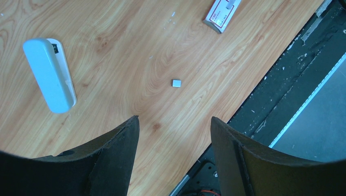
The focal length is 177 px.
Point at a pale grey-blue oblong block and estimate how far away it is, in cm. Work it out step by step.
Pixel: (50, 75)
Edge pixels: (39, 37), (63, 113)
Size in pixels = sqrt((63 - 39)^2 + (113 - 37)^2) = 80 px
Real size ≈ 10.2 cm
Depth = focal length * real size / size in pixels = 177 * 10.2 / 80 = 22.6 cm
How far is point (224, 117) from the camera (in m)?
0.356
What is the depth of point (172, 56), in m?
0.306
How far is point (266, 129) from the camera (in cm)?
37.8
